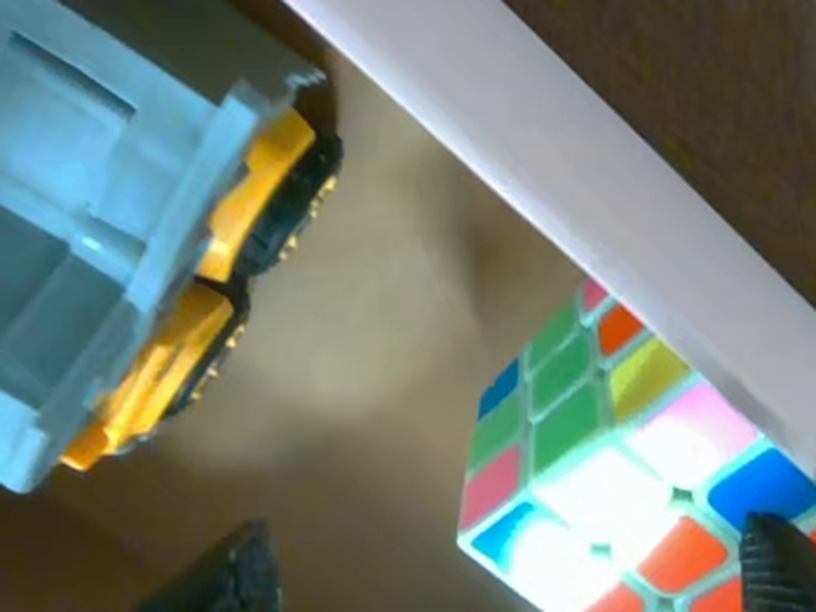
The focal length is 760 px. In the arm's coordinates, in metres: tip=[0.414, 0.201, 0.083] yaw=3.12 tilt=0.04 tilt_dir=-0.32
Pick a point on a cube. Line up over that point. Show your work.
Cube: pixel (622, 472)
Going straight down, the gripper lands at: (503, 274)
Error right in the picture ≈ 0.022 m
Error up in the picture ≈ -0.013 m
Picture right, in the arm's axes = (cos(yaw), sin(yaw)) = (cos(3.12), sin(3.12)) = (-1.000, 0.022)
Picture up, in the arm's axes = (-sin(yaw), cos(yaw)) = (-0.022, -1.000)
Move = error right × picture right + error up × picture up = 0.022 × (-1.000, 0.022) + (-0.013) × (-0.022, -1.000) = (-0.022, 0.013) m
Target = tip + move = (0.414, 0.201) + (-0.022, 0.013) = (0.392, 0.214) m
Distance to move = √((-0.022)² + 0.013²) = 0.026 m
Lined up before the move (within 0.02 m)? 0.026 ≥ 0.02, so no
